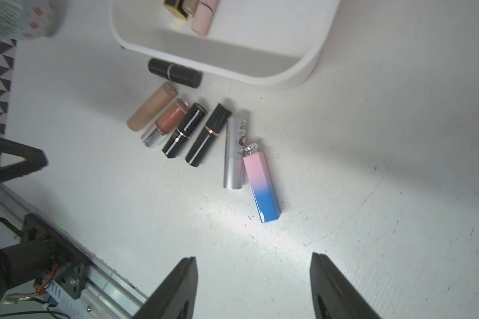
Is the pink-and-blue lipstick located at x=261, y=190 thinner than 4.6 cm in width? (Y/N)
Y.
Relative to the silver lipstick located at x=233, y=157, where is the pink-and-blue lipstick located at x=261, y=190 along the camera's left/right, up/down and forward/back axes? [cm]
3.1 to the right; 3.3 down; 1.2 back
